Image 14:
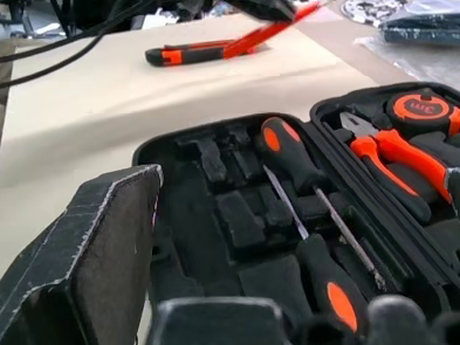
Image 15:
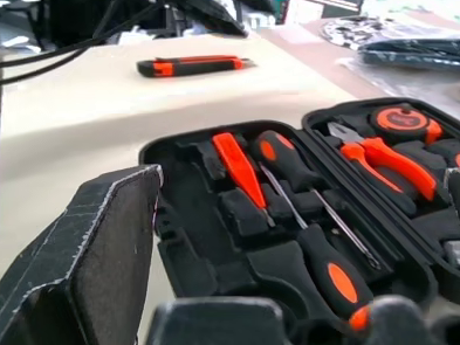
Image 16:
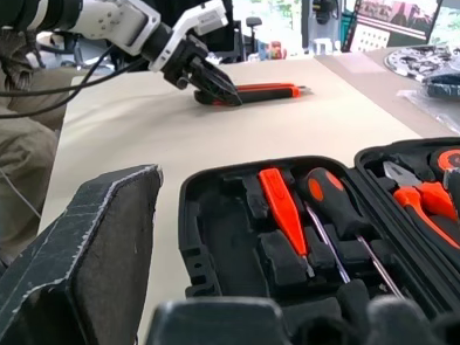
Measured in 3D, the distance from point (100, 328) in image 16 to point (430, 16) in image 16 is 103.6 centimetres.
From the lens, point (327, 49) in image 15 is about 71.0 centimetres away.
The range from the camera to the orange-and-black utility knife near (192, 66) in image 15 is 63.1 centimetres.
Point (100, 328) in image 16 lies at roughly 6.6 centimetres from the camera.
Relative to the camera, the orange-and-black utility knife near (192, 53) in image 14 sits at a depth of 59.5 centimetres.
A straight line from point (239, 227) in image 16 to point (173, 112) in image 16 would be 27.0 centimetres long.
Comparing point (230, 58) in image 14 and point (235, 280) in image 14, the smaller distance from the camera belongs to point (235, 280) in image 14.
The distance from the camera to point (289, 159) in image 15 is 37.4 centimetres.
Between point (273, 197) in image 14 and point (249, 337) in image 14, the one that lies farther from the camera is point (273, 197) in image 14.
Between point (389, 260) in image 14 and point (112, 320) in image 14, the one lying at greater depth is point (389, 260) in image 14.
